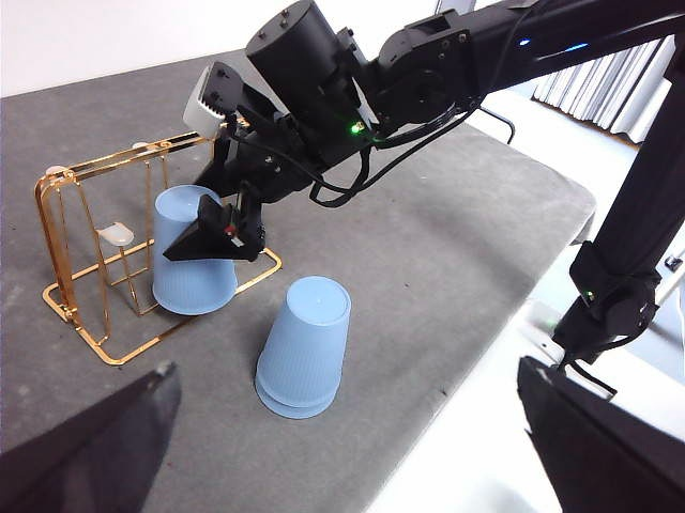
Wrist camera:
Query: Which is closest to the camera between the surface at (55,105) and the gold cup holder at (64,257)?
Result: the gold cup holder at (64,257)
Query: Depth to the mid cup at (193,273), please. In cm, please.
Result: approx. 46.0 centimetres
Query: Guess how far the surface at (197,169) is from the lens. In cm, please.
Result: approx. 73.4 centimetres
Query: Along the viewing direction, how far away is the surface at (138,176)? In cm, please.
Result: approx. 68.9 centimetres
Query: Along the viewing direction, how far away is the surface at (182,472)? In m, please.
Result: approx. 0.415 metres
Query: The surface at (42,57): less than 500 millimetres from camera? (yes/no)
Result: no
